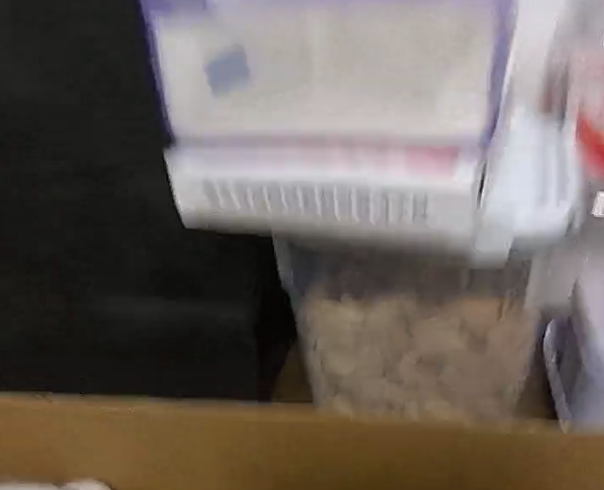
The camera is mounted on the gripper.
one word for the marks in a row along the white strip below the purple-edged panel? stripes
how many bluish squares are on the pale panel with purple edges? just one
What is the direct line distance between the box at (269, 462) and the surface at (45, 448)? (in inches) 3.7
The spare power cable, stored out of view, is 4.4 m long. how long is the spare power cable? The spare power cable is 4.4 m long.
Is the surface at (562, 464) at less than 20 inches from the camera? Yes.
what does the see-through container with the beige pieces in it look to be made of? clear plastic
